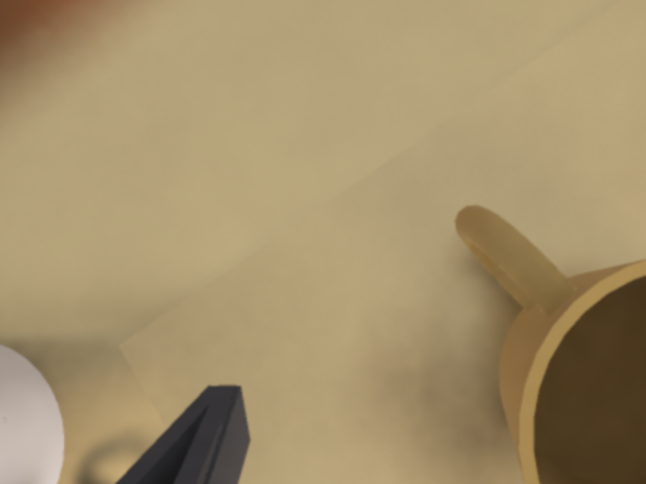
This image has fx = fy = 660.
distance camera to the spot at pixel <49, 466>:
0.276 m
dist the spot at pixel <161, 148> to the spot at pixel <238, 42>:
0.055 m
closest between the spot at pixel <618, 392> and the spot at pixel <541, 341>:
the spot at pixel <541, 341>
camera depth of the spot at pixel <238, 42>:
0.283 m
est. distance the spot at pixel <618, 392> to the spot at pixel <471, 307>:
0.061 m
